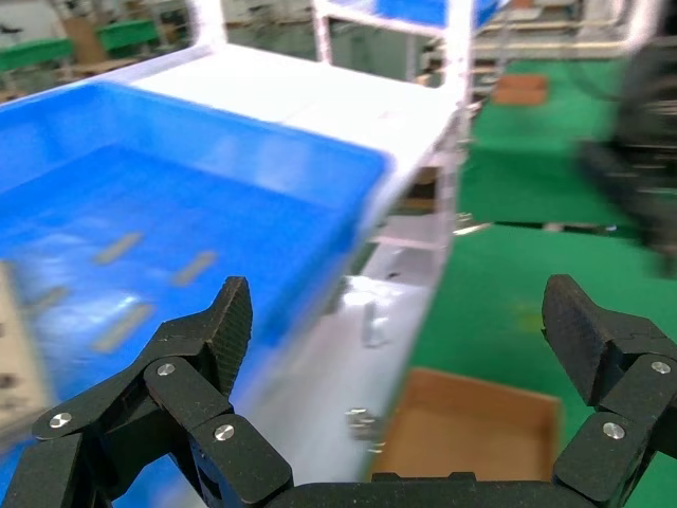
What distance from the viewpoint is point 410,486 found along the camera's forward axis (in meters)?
0.071

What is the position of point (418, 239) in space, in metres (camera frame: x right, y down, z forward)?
(0.299, -0.053, 1.702)

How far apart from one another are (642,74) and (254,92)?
1.886 ft

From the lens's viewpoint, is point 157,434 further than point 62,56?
No

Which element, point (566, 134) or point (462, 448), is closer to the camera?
point (462, 448)

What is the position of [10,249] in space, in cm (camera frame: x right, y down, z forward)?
(-27.0, -0.4, 39.2)

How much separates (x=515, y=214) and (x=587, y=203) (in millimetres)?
203

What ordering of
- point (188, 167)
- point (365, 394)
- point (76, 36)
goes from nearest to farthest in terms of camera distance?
1. point (188, 167)
2. point (365, 394)
3. point (76, 36)

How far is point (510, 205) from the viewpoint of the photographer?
136.4cm

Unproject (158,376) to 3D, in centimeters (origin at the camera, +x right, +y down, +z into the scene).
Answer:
(-4.1, 2.8, 10.6)

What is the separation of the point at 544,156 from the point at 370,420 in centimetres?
95.8

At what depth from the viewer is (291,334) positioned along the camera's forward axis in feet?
0.967

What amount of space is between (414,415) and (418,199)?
55.31 inches

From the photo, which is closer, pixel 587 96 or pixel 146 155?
pixel 146 155

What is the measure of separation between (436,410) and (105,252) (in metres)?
0.418

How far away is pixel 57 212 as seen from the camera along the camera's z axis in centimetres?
43.8

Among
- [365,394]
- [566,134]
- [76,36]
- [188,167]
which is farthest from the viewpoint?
[76,36]

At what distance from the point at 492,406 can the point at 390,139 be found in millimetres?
368

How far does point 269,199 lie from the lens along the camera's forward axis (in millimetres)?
479

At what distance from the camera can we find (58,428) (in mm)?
93

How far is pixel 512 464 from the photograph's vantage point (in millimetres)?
507

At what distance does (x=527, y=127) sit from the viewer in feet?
4.595

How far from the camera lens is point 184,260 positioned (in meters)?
0.390
